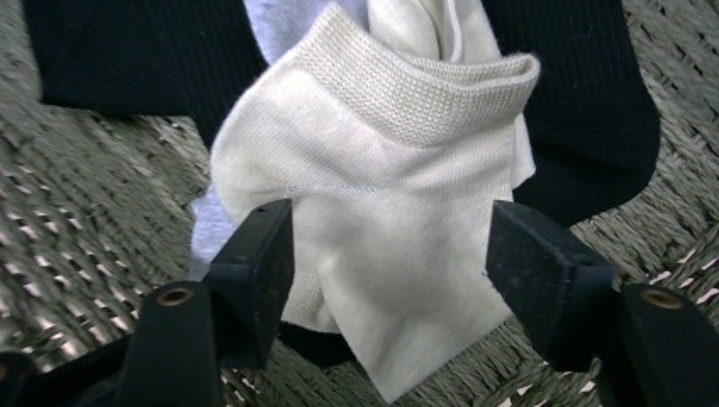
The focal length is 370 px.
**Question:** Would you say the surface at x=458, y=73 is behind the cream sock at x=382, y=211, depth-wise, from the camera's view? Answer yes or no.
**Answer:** No

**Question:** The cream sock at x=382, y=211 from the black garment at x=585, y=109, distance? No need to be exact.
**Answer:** 0.09 metres

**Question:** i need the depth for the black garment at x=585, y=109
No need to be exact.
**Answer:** 0.14 metres

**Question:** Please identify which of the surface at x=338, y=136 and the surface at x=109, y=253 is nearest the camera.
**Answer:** The surface at x=338, y=136

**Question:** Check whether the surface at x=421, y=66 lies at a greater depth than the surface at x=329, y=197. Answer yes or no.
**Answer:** No

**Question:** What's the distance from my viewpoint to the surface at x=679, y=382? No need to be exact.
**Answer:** 0.05 metres

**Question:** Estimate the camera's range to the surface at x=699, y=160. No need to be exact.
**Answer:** 0.15 metres

